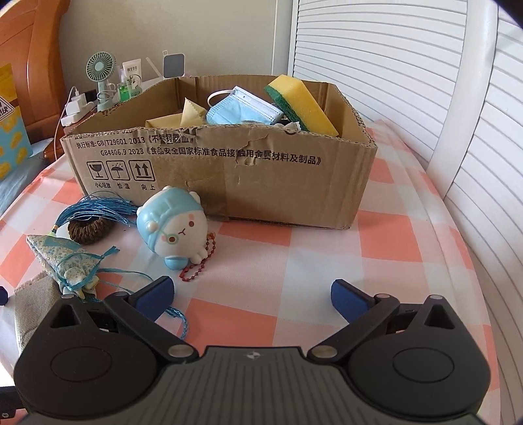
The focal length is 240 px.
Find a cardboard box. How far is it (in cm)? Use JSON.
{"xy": [264, 173], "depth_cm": 15.8}
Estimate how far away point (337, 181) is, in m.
0.15
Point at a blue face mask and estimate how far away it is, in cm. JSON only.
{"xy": [240, 107], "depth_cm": 24.3}
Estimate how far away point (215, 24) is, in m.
0.66
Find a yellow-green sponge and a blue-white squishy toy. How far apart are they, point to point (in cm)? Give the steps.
Yellow-green sponge: at (289, 93), depth: about 19.6 cm
Blue-white squishy toy: at (171, 222), depth: about 14.2 cm
Gap in the image plane: about 14.3 cm
Depth gap = 19.6 - 14.2 = 5.4 cm
Straight-line distance = sqrt(gap in the image plane^2 + depth gap^2) = sqrt(14.3^2 + 5.4^2) = 15.3 cm
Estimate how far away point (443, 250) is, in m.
0.17
